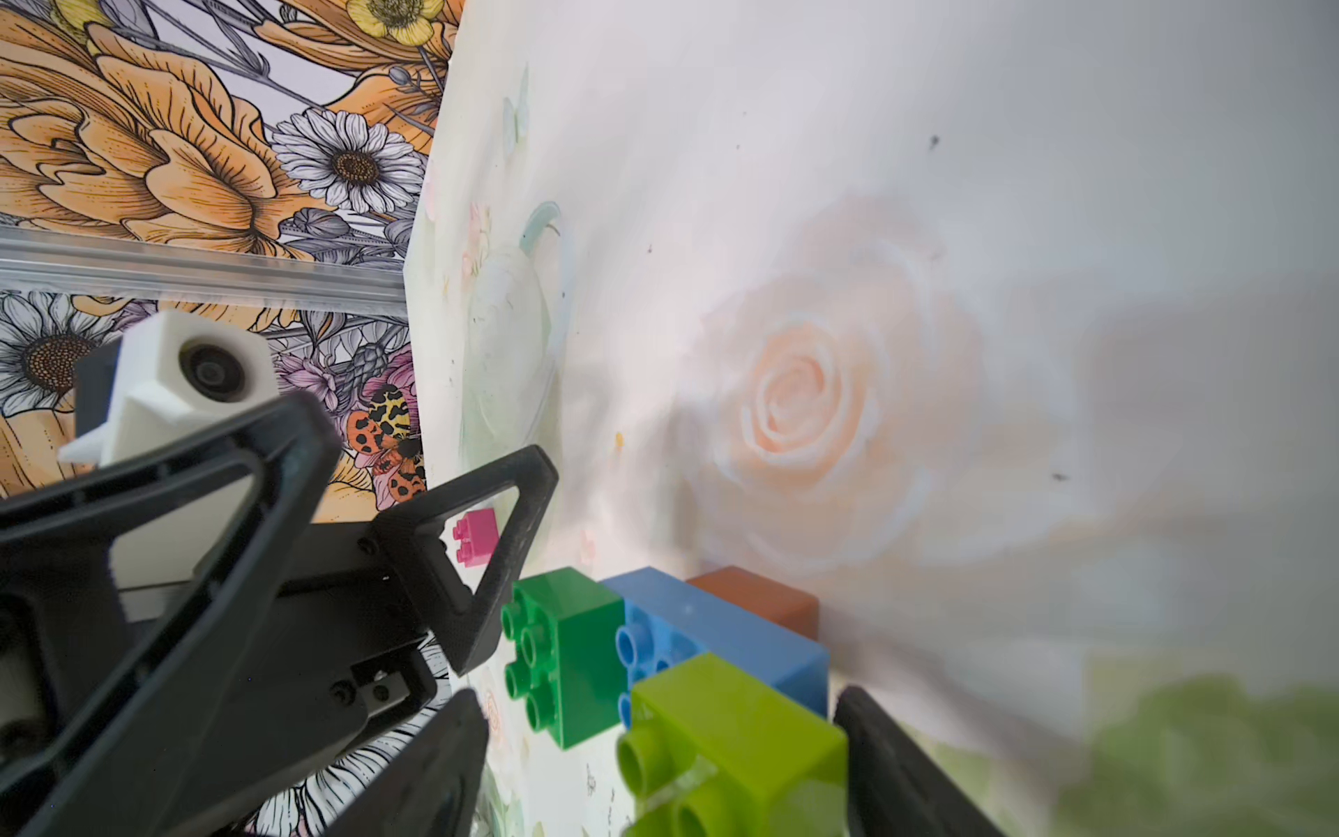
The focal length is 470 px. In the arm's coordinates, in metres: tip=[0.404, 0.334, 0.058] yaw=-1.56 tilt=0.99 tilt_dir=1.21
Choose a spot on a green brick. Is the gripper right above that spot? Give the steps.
Green brick: pixel (732, 762)
Going straight down, the gripper lands at: (799, 634)
Offset right in the image ≈ 0.027 m (as if seen from straight overhead; perspective puts the point's pixel left of the landing spot)
Offset up in the image ≈ 0.012 m (as if seen from straight overhead; perspective puts the point's pixel below the landing spot)
Image right, in the arm's axes = (cos(yaw), sin(yaw)) = (cos(-1.56), sin(-1.56)) = (0.011, -1.000)
Image up, in the arm's axes = (-sin(yaw), cos(yaw)) = (1.000, 0.011)
Move = offset right · image right + offset up · image up = 0.027 · (0.011, -1.000) + 0.012 · (1.000, 0.011) = (0.012, -0.027) m
Goal = tip + move = (0.404, 0.334) + (0.012, -0.027) = (0.416, 0.307) m
Length of the move = √(0.012² + (-0.027)²) = 0.030 m
Lined up (within 0.02 m)? 0.030 ≥ 0.02, so no
